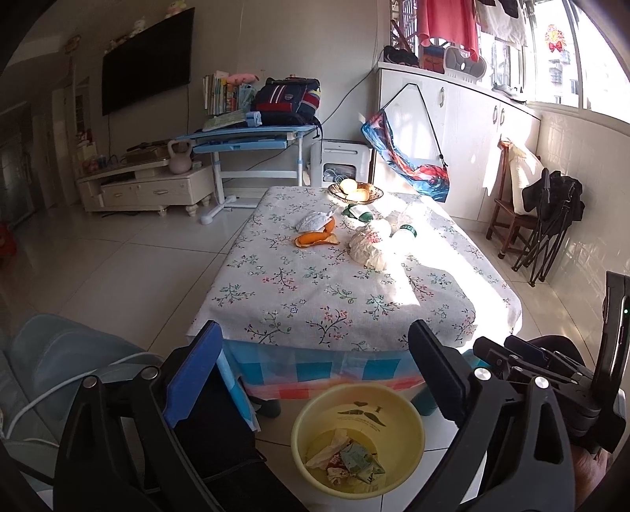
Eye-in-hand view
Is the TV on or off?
It looks off.
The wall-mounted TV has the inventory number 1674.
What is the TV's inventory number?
The TV's inventory number is 1674.
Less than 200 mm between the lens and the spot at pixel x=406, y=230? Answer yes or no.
no
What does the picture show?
A bright tiled room with a cloth-covered table, a bin in front of it, a blue desk, white cabinets and a wall-mounted TV, seen past black gripper parts.
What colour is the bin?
The bin is pale yellow.
